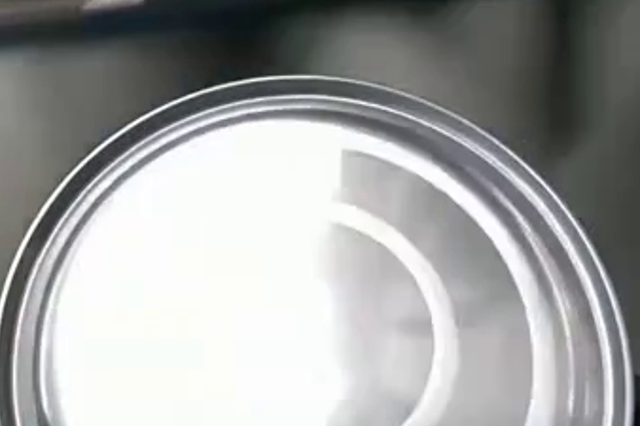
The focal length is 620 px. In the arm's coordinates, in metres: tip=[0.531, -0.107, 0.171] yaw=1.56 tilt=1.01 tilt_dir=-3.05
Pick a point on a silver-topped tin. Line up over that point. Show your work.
Silver-topped tin: at (313, 332)
Spot straight below the gripper: (296, 368)
Offset right in the image: about 0.004 m
Offset up in the image: about -0.001 m
Image right, in the arm's axes = (cos(yaw), sin(yaw)) = (cos(1.56), sin(1.56)) = (0.011, 1.000)
Image up, in the arm's axes = (-sin(yaw), cos(yaw)) = (-1.000, 0.011)
Move = offset right * image right + offset up * image up = 0.004 * (0.011, 1.000) + (-0.001) * (-1.000, 0.011) = (0.001, 0.004) m
New position = tip + move = (0.531, -0.107) + (0.001, 0.004) = (0.532, -0.103) m
Distance to move = sqrt(0.001^2 + 0.004^2) = 0.004 m
Lined up to begin with (within 0.02 m)? 0.004 < 0.02, so yes
